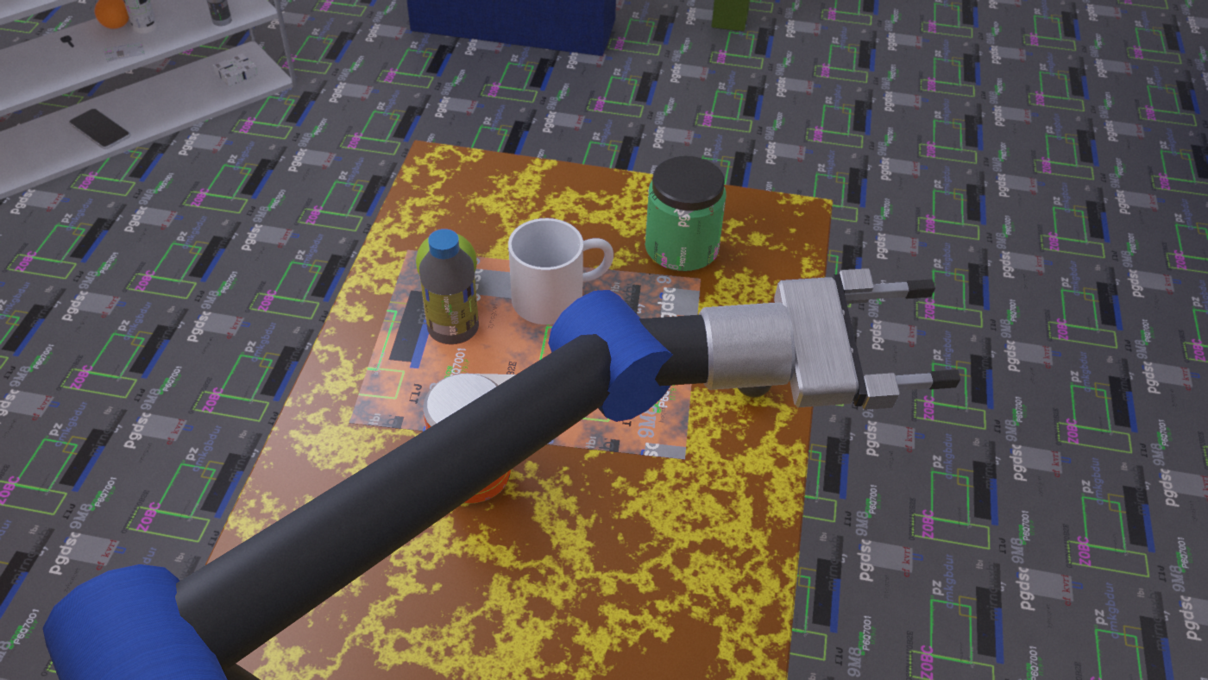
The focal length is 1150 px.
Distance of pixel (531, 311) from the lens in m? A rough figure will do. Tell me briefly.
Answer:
Pixel (531, 311) is at a depth of 1.2 meters.
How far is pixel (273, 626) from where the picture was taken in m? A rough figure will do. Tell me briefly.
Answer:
Pixel (273, 626) lies at roughly 0.6 meters from the camera.
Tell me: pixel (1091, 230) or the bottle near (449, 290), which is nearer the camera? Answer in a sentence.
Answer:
Comparing pixel (1091, 230) with the bottle near (449, 290), the nearer to the camera is the bottle near (449, 290).
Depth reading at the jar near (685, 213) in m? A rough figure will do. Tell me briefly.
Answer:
The jar near (685, 213) is at a depth of 1.2 meters.
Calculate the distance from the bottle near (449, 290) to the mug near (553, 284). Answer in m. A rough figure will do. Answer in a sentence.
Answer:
The mug near (553, 284) lies at a distance from the bottle near (449, 290) of about 0.1 meters.
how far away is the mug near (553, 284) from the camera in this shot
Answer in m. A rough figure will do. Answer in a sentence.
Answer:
Seen from the camera, the mug near (553, 284) lies at a depth of 1.2 meters.
